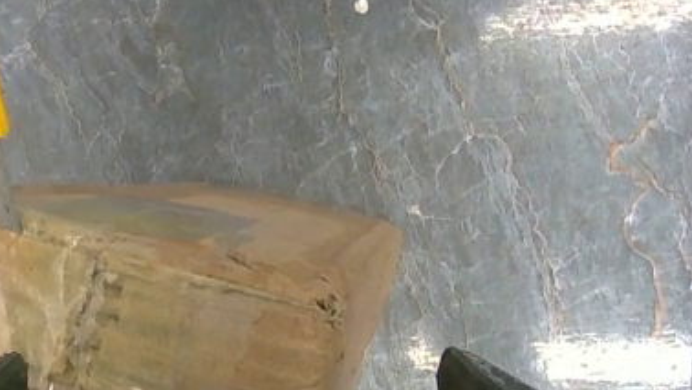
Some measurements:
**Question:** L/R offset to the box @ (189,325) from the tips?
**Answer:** Left 0.8 centimetres

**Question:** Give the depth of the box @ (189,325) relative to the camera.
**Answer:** Approximately 13.9 centimetres

